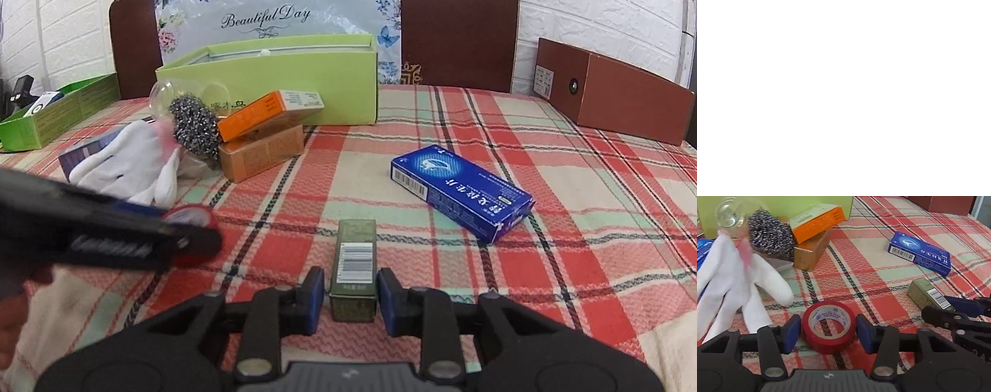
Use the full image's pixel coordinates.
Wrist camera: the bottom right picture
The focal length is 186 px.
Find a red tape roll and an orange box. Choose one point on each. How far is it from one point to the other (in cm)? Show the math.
Red tape roll: at (831, 341), depth: about 13.3 cm
Orange box: at (816, 221), depth: about 20.7 cm
Difference across the image: about 11.1 cm
Depth difference = 20.7 - 13.3 = 7.4 cm
Distance = sqrt(difference across the image^2 + depth difference^2) = sqrt(11.1^2 + 7.4^2) = 13.3 cm
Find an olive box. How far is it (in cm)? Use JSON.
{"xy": [923, 291], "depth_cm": 18.5}
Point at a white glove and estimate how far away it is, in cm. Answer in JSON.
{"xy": [731, 278], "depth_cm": 15.2}
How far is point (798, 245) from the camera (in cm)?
21.5
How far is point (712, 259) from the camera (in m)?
0.140
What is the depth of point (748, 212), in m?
0.261
